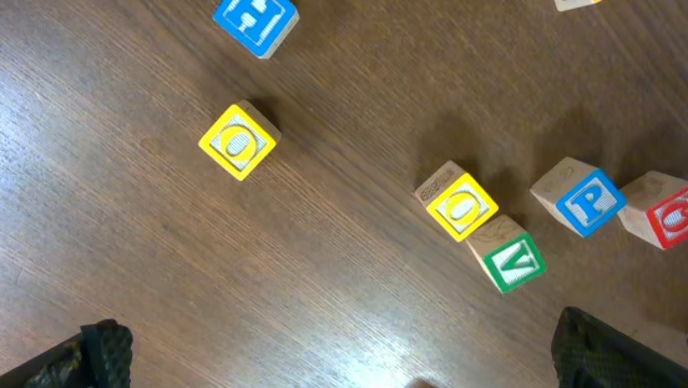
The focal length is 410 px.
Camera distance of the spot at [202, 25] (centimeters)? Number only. 22.1
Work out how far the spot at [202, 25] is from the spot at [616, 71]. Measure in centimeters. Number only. 23.7
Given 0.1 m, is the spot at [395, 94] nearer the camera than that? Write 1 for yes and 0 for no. 0
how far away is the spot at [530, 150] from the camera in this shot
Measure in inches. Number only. 9.9
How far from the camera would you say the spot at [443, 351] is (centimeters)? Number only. 29.2
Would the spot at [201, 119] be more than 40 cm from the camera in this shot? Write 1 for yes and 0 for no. 0
